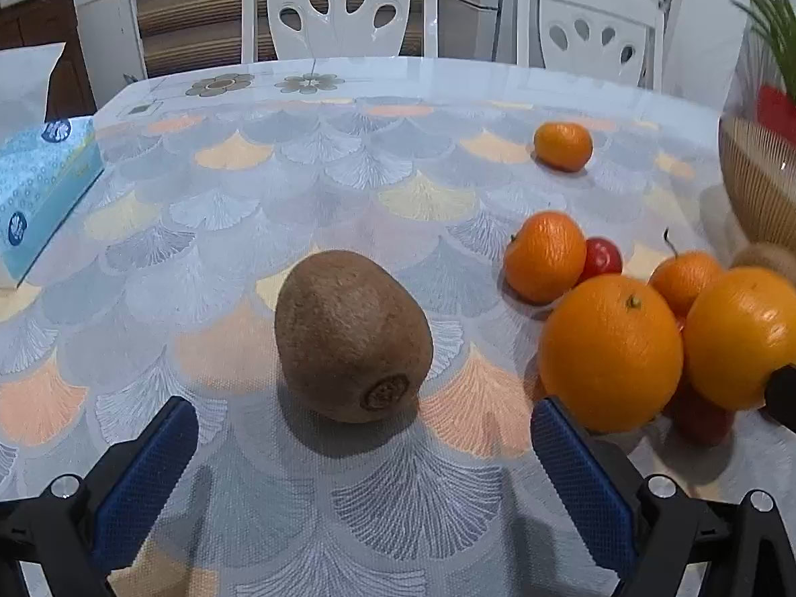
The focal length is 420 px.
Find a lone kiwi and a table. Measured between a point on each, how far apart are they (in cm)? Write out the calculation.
Lone kiwi: pixel (352, 336), depth ≈ 11.4 cm
Table: pixel (336, 548), depth ≈ 11.1 cm
Difference in the image plane ≈ 6.8 cm
Depth difference = 11.4 - 11.1 = 0.3 cm
Straight-line distance = √(difference in the image plane² + depth difference²) = √(6.8² + 0.3²) = 6.8 cm
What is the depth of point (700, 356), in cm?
10.5
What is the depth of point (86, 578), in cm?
4.1
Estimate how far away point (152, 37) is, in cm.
140.1
